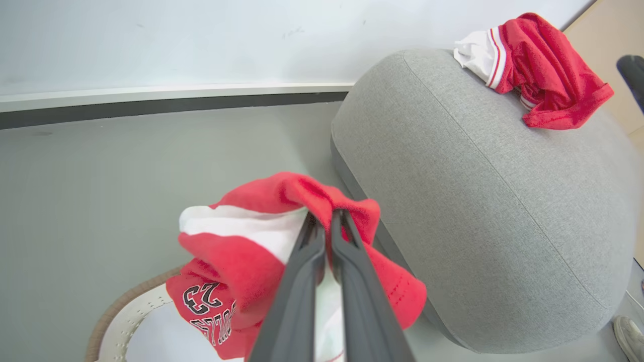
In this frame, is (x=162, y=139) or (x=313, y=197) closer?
(x=313, y=197)

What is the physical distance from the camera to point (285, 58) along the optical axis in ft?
1.948

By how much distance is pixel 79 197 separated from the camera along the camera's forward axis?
407mm

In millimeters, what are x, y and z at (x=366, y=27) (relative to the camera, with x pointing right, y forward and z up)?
(114, 624, 425)

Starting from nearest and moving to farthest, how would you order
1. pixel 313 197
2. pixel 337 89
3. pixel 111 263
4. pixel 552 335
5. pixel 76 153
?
pixel 313 197, pixel 552 335, pixel 111 263, pixel 76 153, pixel 337 89

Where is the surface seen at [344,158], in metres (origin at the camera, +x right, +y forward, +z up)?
(0.050, 0.542, 0.074)

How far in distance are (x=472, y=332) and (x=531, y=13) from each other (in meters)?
0.561

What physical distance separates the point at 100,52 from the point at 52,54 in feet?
0.217

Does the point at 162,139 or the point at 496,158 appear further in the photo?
the point at 162,139

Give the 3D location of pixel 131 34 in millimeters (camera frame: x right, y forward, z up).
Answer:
(-324, 400, 267)

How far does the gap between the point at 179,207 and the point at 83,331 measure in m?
0.226

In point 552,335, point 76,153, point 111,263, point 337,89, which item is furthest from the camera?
point 337,89

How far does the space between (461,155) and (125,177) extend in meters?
0.590

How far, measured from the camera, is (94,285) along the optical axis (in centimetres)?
35.8

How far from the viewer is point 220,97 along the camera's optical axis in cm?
59.2

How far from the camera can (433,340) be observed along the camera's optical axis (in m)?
0.526

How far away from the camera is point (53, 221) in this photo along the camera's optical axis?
376mm

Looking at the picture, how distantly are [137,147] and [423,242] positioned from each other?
0.589 m

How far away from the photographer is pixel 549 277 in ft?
1.035

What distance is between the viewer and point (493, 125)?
371 millimetres

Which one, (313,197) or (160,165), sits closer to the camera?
(313,197)

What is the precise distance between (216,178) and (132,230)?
178mm

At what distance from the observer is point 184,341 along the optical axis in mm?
324
